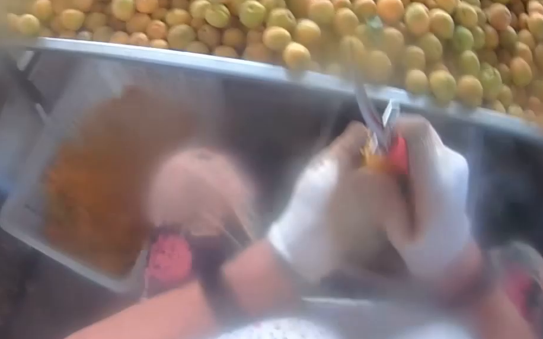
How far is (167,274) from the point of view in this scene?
0.44 meters

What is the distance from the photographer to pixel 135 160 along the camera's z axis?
0.82 metres

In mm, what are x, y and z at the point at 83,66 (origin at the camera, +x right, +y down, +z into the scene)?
(-494, -273, 850)

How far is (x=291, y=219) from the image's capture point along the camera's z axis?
0.28m

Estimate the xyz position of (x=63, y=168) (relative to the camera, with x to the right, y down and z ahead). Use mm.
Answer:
(-480, 7, 755)

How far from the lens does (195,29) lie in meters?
0.59

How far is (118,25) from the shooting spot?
61.0 centimetres

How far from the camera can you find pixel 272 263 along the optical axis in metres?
0.28

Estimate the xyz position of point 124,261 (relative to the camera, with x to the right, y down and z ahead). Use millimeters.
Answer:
(-322, 218, 766)

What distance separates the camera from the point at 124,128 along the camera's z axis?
836mm

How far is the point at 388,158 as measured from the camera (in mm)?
253

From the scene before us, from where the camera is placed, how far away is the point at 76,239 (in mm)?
729
